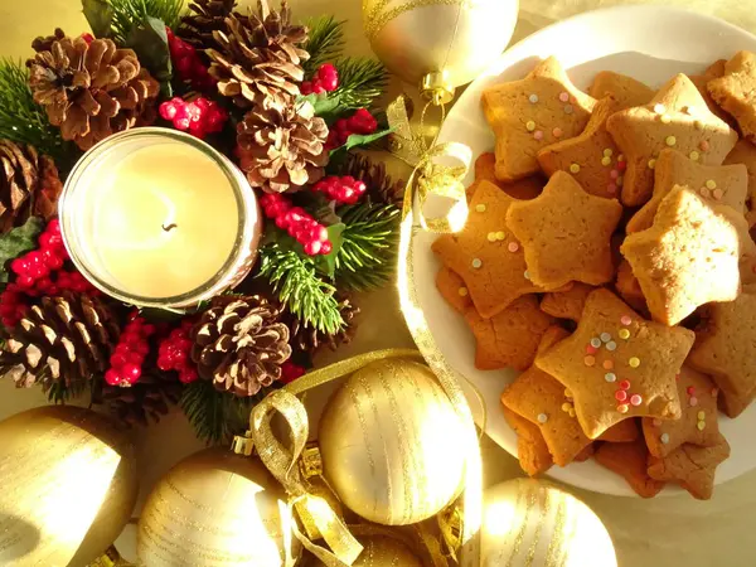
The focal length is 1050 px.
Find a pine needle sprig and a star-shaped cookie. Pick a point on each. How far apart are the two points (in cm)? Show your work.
Pine needle sprig: pixel (301, 287), depth ≈ 41.9 cm
Star-shaped cookie: pixel (618, 364), depth ≈ 42.9 cm
Gap in the image plane ≈ 13.3 cm
Depth gap = 42.9 − 41.9 = 1.0 cm
Total distance = √(gap in the image plane² + depth gap²) = √(13.3² + 1.0²) = 13.3 cm
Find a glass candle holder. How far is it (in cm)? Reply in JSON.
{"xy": [160, 218], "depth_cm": 40.8}
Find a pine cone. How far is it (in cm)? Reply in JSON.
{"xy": [92, 88], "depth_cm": 38.5}
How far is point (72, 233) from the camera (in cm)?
38.1
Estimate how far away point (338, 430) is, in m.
0.42
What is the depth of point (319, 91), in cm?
42.0
